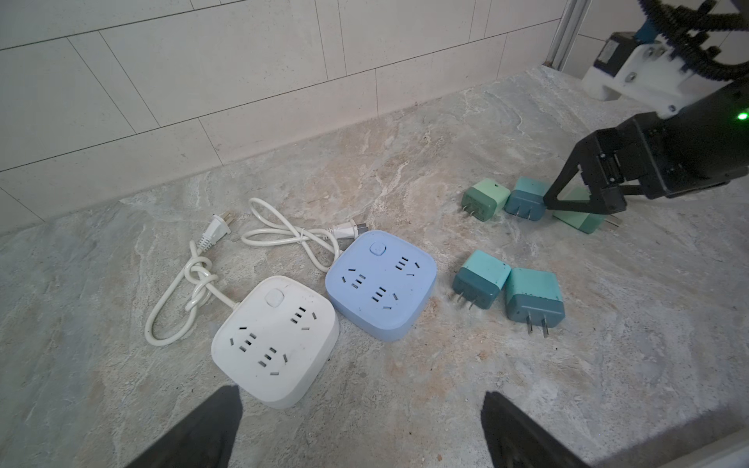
### If the image is revealed gradually from the bottom up, which of the teal plug at 480,280 or the green plug at 485,199 appears first?
the teal plug

### To put the white socket block at 274,342 on the opposite side of the teal plug at 480,280 in the camera's view, should it be moved left or right?
right

### In a coordinate system for this image where y increases upward, would the teal plug at 480,280 get a higher y value than the green plug at 485,199?
no

### As a shutter curtain closes across the frame starting from the right, which is hidden last, the white socket block at 274,342 or the teal plug at 480,280?
the white socket block

### Seen from the wrist camera, should the robot steer its gripper right or left to retreat from the green plug at 485,199?
left

